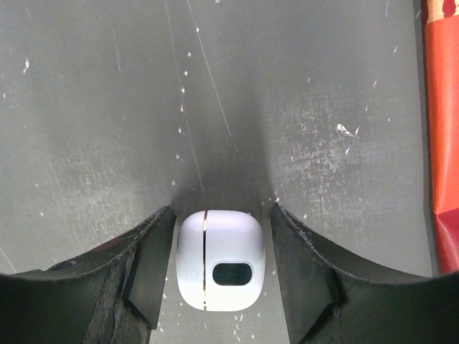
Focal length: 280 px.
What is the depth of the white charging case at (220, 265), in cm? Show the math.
True span ≈ 4.9 cm
Edge pixels: (220, 211), (220, 310)
Span in the image = 310 − 211 = 99 px
Depth = focal length × true span / span in the image = 280 × 4.9 / 99 = 13.9 cm
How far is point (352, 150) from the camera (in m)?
0.14
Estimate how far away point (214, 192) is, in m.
0.15
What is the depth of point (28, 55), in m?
0.14
